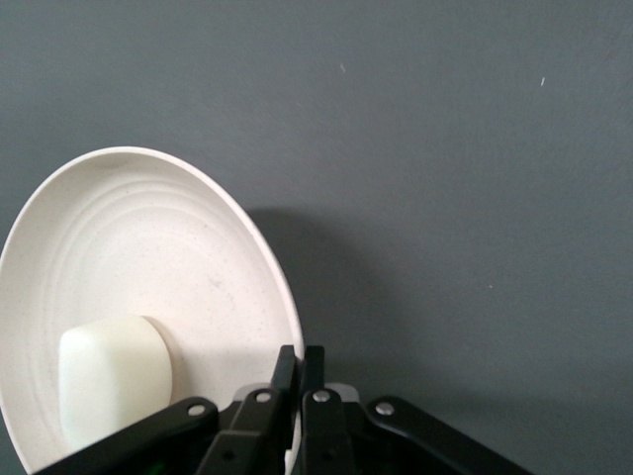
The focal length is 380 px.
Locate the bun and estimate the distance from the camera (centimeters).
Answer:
(109, 381), 15.8 centimeters

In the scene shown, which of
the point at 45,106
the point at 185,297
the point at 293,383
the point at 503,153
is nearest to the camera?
the point at 293,383

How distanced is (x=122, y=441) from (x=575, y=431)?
21.3cm

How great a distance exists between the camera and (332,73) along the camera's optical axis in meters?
0.234

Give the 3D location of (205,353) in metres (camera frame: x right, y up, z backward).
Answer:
(-0.055, -0.055, -0.184)

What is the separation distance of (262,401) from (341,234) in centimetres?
13.1

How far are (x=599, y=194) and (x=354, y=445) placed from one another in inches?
6.96

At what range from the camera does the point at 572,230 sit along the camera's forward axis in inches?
7.71

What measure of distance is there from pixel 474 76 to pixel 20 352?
0.939ft

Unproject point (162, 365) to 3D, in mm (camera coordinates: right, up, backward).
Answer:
(-74, -60, -179)

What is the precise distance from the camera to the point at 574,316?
19.6 centimetres

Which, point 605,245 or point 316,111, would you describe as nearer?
point 605,245

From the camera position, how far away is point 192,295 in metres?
0.183

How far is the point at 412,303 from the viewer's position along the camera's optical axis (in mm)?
220

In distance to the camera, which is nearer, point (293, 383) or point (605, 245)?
point (293, 383)

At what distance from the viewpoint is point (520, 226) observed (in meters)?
0.203

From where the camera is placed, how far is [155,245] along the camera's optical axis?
0.614 feet

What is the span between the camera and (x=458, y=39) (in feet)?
0.695
